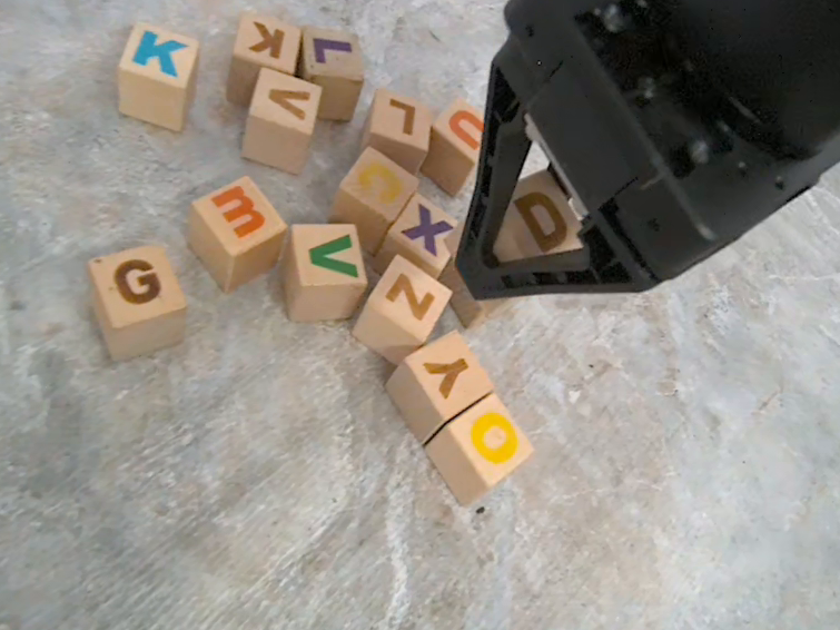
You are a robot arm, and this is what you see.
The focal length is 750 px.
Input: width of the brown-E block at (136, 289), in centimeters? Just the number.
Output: 3.2
